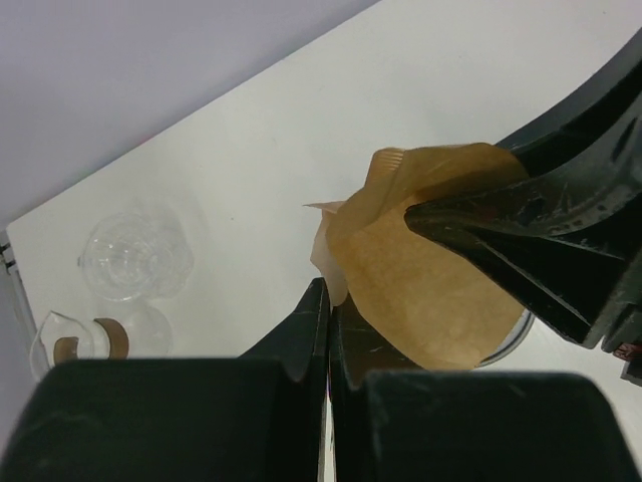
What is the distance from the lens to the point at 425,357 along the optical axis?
0.518 feet

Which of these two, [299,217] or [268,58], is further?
[268,58]

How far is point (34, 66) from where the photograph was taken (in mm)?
397

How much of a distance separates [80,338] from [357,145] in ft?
1.285

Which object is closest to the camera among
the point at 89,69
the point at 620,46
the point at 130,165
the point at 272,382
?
the point at 272,382

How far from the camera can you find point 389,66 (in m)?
0.519

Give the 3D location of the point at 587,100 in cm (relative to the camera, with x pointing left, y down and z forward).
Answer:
(-6.4, -3.5, 9.5)

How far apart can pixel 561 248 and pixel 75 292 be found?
2.019ft

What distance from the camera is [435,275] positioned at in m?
0.157

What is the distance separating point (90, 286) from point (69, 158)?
0.181 metres

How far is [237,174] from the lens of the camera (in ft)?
1.757

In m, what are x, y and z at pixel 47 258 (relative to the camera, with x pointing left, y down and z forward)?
(0.411, 0.025, 0.571)

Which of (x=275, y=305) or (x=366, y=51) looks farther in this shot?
(x=366, y=51)

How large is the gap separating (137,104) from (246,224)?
0.210 metres

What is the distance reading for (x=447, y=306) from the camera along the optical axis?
0.521ft

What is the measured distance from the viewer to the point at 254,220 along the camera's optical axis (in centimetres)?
52.0

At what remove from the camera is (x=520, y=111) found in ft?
1.567

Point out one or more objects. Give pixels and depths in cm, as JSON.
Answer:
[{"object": "coffee filter", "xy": [421, 291], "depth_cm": 15.8}]
